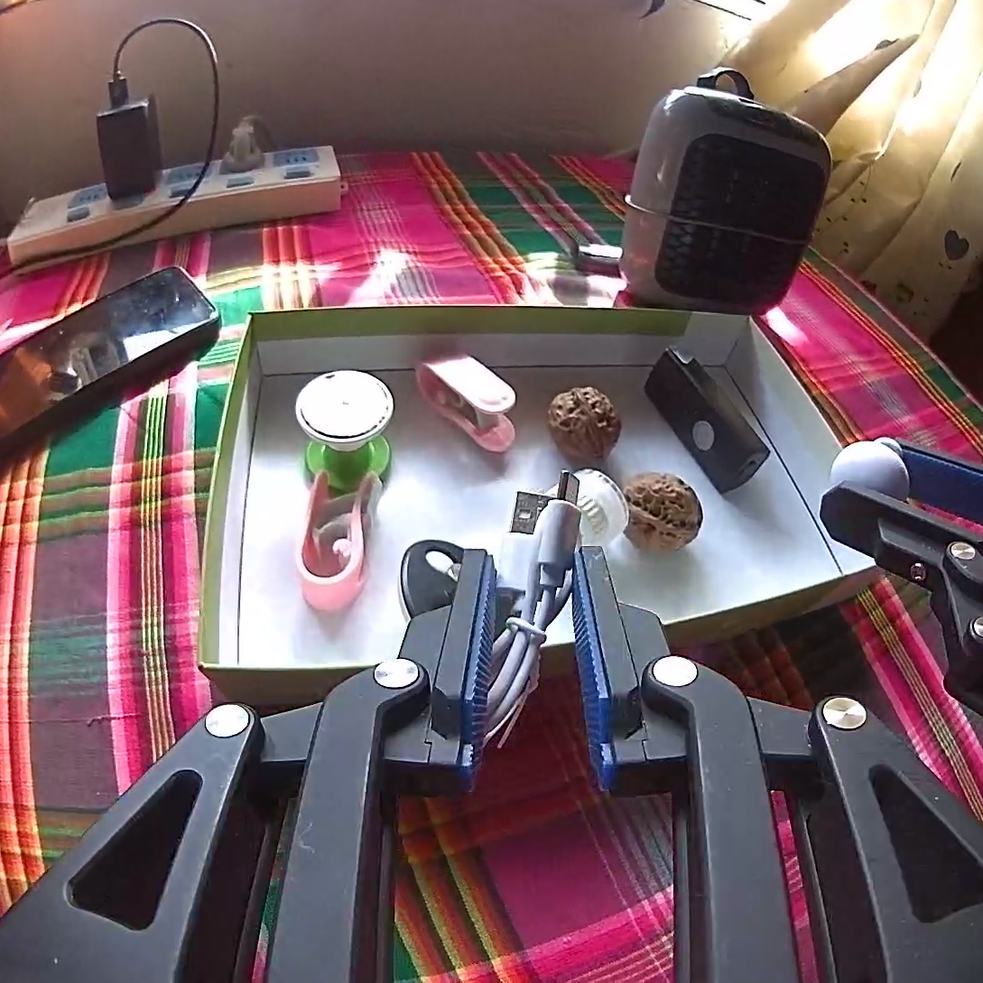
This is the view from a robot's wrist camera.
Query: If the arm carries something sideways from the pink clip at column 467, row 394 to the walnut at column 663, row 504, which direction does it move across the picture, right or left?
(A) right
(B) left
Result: A
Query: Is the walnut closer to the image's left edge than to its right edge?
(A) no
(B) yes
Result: A
